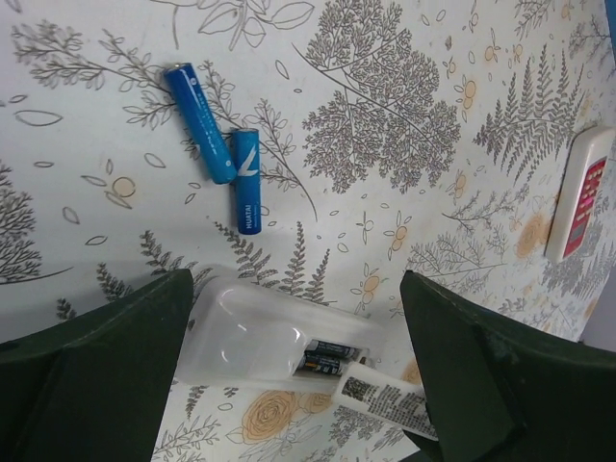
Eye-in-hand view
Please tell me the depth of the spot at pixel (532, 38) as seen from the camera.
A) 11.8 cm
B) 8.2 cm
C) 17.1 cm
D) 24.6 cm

D

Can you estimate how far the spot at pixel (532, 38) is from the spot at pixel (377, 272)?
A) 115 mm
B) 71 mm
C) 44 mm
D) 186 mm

D

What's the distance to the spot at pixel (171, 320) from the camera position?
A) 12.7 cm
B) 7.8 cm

A

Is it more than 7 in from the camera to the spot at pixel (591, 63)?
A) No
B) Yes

B

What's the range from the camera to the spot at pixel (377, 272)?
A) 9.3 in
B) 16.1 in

A

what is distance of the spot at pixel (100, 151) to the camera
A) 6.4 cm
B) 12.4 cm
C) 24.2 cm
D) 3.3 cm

B

